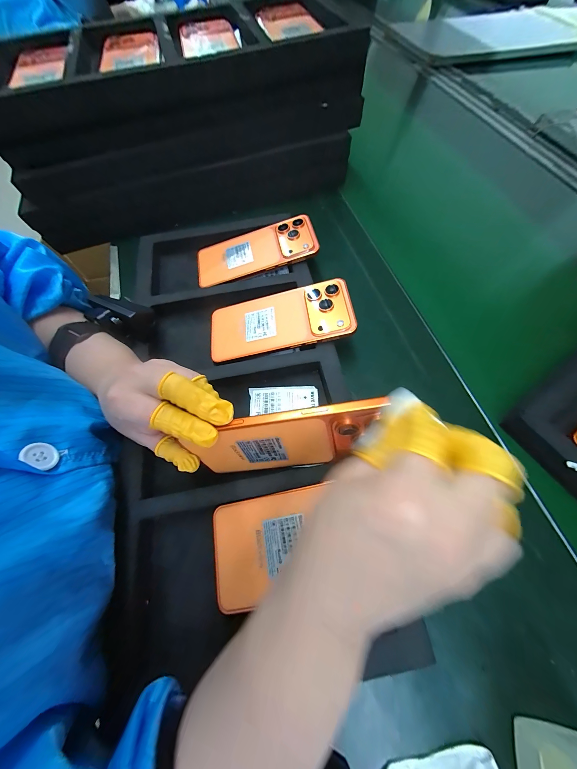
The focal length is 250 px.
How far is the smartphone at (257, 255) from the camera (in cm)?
33.3
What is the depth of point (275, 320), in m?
0.278
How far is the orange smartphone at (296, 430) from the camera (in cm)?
19.3
